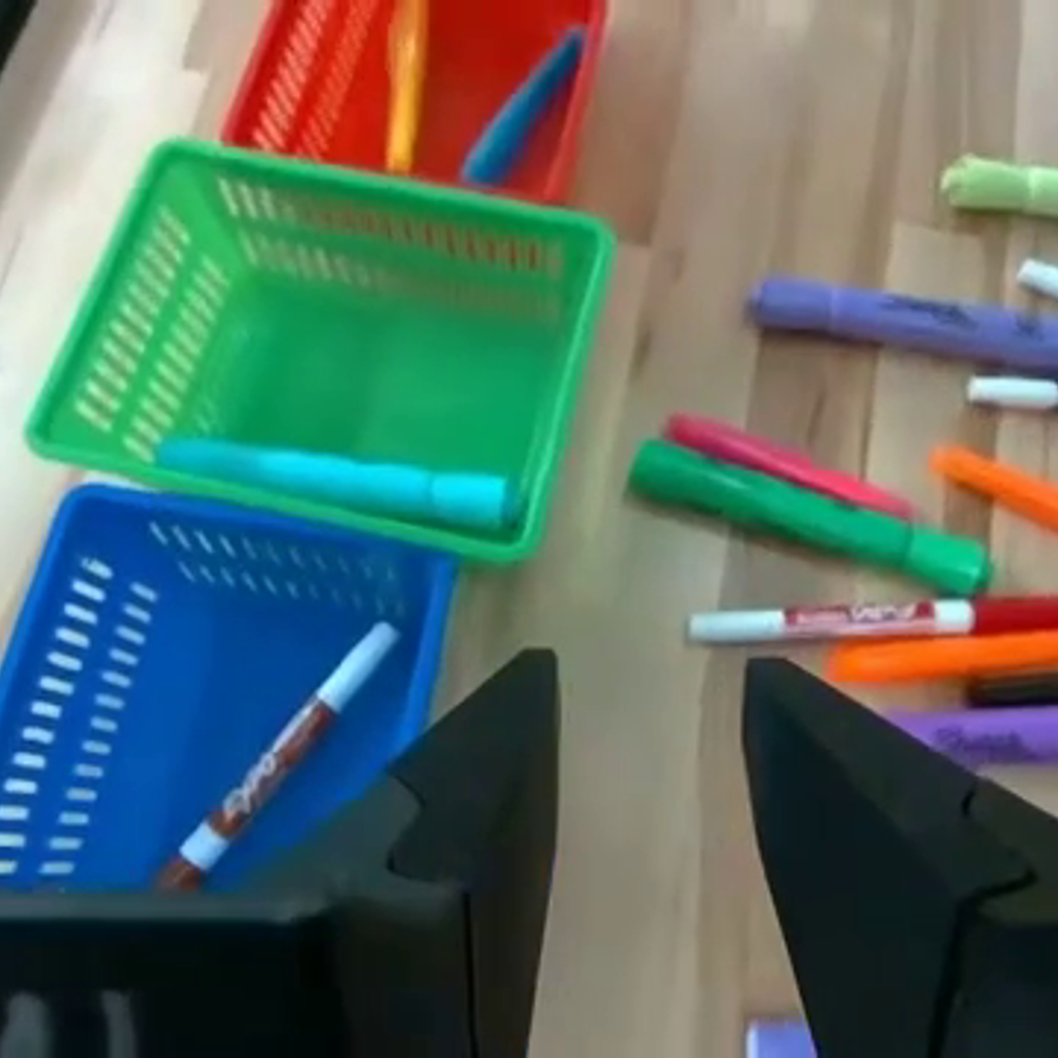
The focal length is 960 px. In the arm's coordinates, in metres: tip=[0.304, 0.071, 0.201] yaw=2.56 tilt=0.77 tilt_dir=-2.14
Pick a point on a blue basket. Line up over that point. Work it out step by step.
Blue basket: at (124, 692)
Where the gripper would land: (630, 866)
Gap right in the picture ≈ -0.158 m
Gap up in the picture ≈ 0.051 m
Picture right, in the arm's axes = (cos(yaw), sin(yaw)) = (cos(2.56), sin(2.56)) = (-0.836, 0.549)
Picture up, in the arm's axes = (-sin(yaw), cos(yaw)) = (-0.549, -0.836)
Move = gap right · picture right + gap up · picture up = -0.158 · (-0.836, 0.549) + 0.051 · (-0.549, -0.836) = (0.104, -0.129) m
Goal = tip + move = (0.304, 0.071) + (0.104, -0.129) = (0.408, -0.058) m
Distance to move = √(0.104² + (-0.129)²) = 0.166 m
Lined up before the move (within 0.02 m)? 0.166 ≥ 0.02, so no
